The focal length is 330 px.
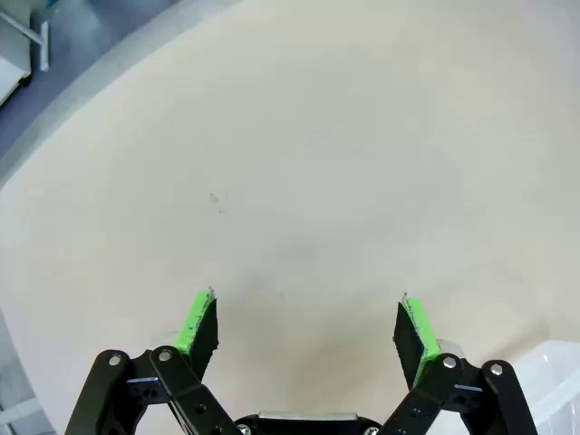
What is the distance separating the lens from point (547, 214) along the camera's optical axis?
0.701 ft

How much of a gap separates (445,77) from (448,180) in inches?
3.60

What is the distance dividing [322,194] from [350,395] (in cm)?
15.6

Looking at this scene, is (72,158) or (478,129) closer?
(478,129)

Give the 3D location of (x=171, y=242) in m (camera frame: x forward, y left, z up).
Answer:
(0.257, 0.097, -0.016)

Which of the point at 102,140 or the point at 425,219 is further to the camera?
the point at 102,140

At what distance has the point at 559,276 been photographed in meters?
0.207

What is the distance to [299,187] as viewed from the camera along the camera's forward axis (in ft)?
0.807

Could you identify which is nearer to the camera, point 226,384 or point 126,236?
point 226,384

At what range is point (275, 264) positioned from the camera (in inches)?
9.56

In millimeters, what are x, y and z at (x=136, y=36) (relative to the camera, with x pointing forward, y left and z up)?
(1269, 730, 883)

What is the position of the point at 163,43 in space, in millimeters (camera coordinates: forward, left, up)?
(283, 129, 181)

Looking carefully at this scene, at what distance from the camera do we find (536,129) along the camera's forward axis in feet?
0.724

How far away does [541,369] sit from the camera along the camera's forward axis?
201 mm

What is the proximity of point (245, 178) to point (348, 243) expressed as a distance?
9.3 cm

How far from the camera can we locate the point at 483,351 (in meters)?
0.212

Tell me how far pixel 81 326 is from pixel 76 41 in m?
1.825

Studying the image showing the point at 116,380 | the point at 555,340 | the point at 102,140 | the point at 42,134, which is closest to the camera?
the point at 116,380

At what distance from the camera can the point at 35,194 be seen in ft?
0.953

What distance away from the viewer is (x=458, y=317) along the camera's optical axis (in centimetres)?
21.8

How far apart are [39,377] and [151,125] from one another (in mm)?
314

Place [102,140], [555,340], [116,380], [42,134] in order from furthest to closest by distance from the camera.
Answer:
[42,134], [102,140], [555,340], [116,380]

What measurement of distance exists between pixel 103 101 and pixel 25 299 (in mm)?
239
